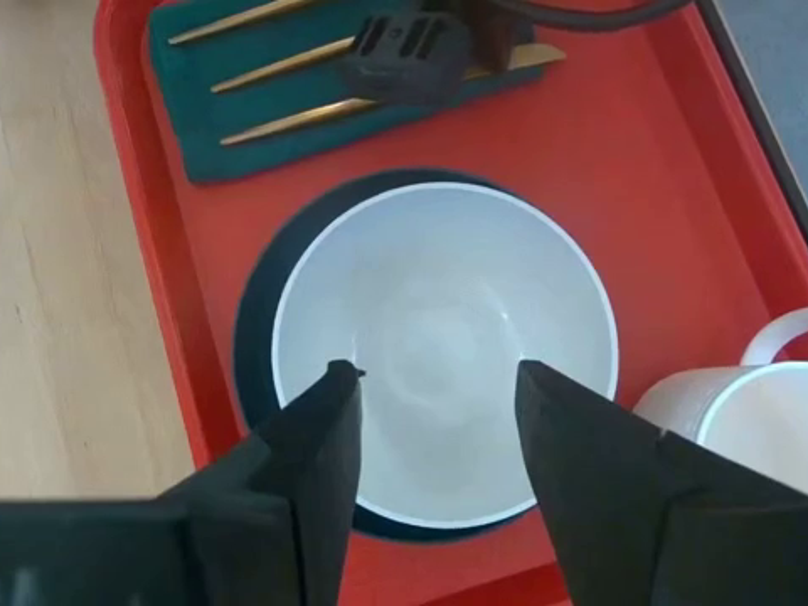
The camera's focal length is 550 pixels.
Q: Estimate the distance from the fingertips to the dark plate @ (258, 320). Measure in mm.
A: About 204 millimetres.
